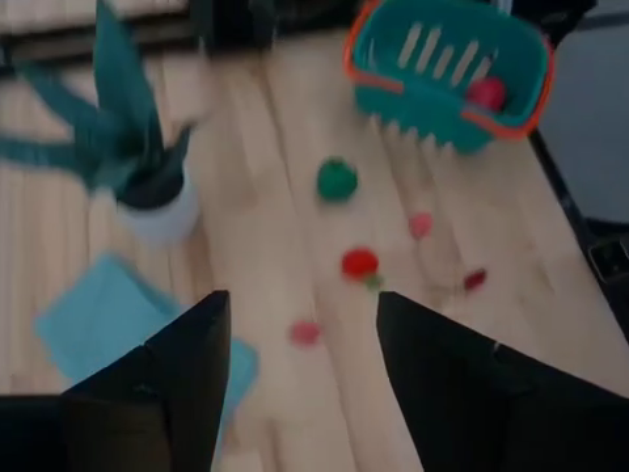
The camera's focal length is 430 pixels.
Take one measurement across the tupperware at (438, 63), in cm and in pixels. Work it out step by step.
Physical size: about 24.5 cm
Endpoints: (350, 29), (544, 104)
Size in the image = sqrt((544 - 350)^2 + (104 - 29)^2) = 208 px
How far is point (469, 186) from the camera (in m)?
0.549
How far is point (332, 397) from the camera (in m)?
0.454
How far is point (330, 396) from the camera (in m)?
0.454
